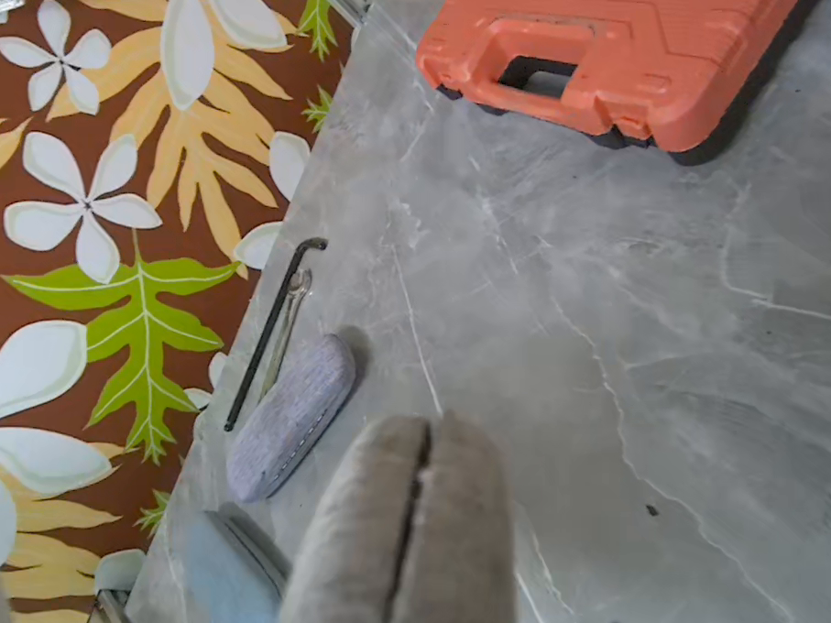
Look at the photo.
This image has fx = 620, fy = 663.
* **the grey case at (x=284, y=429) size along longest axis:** 157 mm
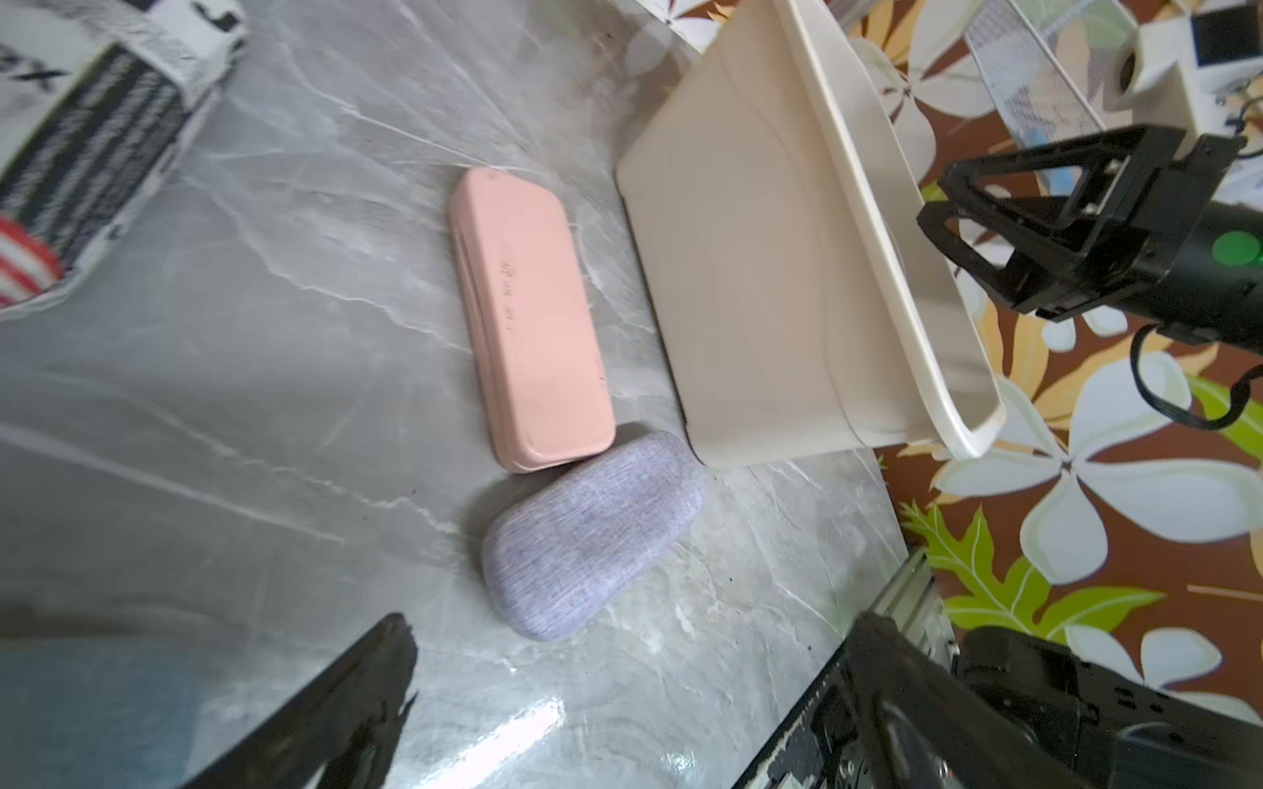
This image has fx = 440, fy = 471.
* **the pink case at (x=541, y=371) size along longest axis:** 162 mm
